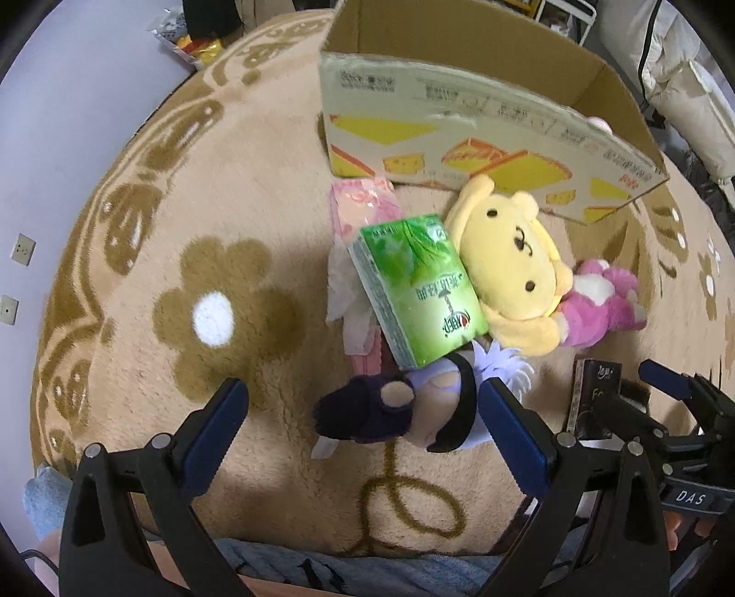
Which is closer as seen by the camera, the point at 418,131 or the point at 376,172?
the point at 418,131

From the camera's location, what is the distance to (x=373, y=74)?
9.7cm

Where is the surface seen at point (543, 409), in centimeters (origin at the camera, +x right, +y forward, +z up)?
(13.3, 16.7, -8.1)

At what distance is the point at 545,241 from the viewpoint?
0.149 metres

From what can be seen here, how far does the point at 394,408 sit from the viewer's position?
0.110 metres

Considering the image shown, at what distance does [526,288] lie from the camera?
13.9 cm

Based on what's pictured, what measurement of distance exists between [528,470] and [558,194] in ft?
0.642

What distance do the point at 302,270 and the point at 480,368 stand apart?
121mm

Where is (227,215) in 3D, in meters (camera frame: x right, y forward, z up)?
(-0.103, 0.191, 0.064)

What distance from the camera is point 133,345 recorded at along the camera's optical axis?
0.163 meters

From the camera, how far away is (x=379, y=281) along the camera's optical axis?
0.445 ft

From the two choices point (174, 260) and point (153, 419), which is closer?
point (153, 419)

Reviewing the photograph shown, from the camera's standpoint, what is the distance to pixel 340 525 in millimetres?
144

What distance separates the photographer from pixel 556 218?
0.199 metres

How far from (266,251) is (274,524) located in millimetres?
191

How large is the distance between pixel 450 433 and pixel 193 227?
0.222m

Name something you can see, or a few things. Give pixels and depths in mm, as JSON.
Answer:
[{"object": "yellow bear plush", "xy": [510, 271], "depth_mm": 141}, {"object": "green tissue pack", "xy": [418, 294], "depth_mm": 132}, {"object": "fluffy beige rug", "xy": [257, 193], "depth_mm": 195}, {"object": "pink tissue pack", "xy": [353, 206], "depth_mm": 168}, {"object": "pink plush", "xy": [602, 302], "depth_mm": 145}, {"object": "open cardboard box", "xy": [459, 133], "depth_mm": 132}]

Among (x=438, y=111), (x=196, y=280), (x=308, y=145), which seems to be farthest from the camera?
(x=308, y=145)
